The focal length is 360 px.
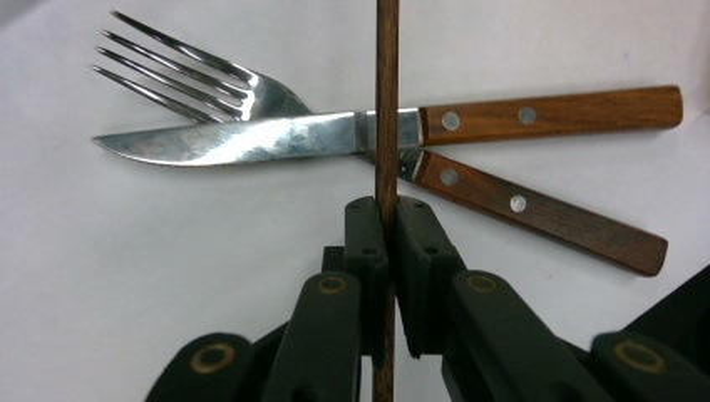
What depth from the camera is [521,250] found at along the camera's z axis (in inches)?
5.49

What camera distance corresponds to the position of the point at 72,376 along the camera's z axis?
12.6 cm

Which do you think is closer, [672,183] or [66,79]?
[66,79]

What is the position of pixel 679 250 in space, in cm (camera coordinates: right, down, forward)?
(13.0, 2.0, 14.5)

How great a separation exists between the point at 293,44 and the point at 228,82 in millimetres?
27

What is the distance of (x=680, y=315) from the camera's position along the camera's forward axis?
0.474 ft

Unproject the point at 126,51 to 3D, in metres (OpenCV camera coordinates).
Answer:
(-0.079, -0.052, 0.125)

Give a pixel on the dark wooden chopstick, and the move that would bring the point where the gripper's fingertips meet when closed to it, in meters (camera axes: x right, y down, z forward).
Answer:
(385, 101), offset (-0.002, -0.031, -0.027)

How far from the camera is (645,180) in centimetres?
14.3

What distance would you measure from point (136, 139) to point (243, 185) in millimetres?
38

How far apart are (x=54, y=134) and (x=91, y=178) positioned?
19mm

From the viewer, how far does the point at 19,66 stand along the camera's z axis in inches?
4.82

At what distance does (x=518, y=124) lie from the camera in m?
0.13

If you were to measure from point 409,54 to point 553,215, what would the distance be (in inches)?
3.09

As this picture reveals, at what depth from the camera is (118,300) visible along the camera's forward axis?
12.7cm

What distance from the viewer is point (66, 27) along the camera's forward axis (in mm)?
123

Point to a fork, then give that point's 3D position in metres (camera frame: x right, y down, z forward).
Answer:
[208, 82], at (-0.051, -0.041, 0.125)

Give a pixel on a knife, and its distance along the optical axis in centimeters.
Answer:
(335, 133), 12.5 centimeters
